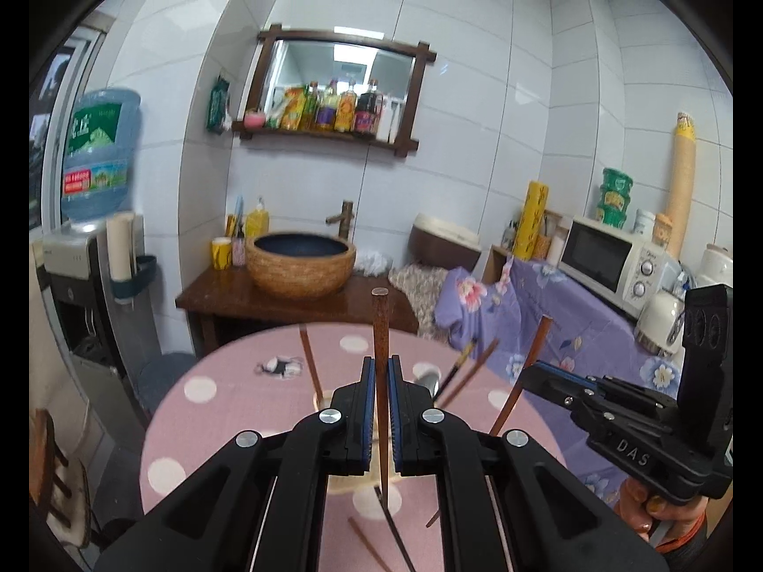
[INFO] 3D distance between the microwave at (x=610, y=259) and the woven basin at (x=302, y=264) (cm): 102.2
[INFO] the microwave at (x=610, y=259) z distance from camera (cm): 68.5
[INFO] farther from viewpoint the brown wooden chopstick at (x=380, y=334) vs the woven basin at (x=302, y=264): woven basin
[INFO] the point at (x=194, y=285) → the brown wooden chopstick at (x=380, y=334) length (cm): 91.6
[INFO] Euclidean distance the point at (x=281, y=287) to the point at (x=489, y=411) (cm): 65.2
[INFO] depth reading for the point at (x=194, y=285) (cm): 76.4
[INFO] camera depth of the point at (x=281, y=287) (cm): 77.1
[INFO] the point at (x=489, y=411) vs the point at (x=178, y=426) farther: point at (x=489, y=411)
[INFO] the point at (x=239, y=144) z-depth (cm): 90.6
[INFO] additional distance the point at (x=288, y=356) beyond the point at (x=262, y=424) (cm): 18.2
